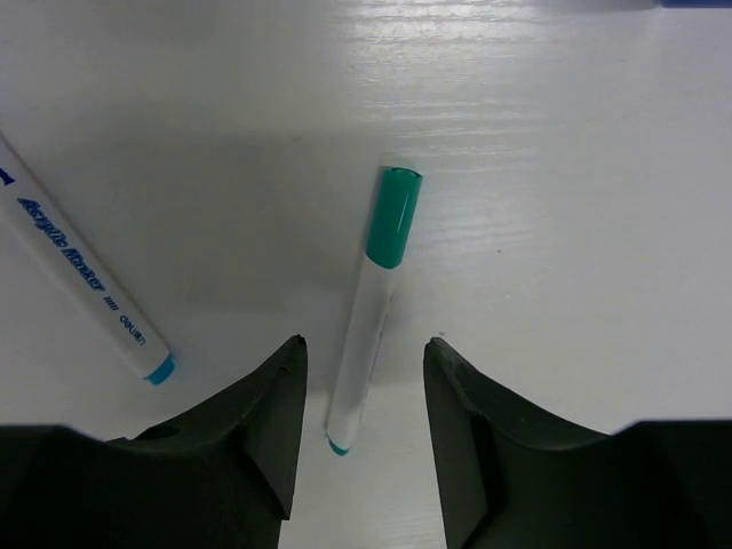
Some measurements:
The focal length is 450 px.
[INFO] point (590,225) distance from lens (mm): 163
[INFO] farther one between point (620,419) and point (134,49): point (620,419)
[INFO] line length point (394,158) to point (1,416) (mm): 171
[INFO] point (268,278)/point (667,308) farther from lens: point (667,308)
[INFO] depth of point (1,416) (mm): 165
[INFO] measured depth of point (394,158) (mm): 139
[INFO] distance point (620,419) to point (134,49) (mm): 250
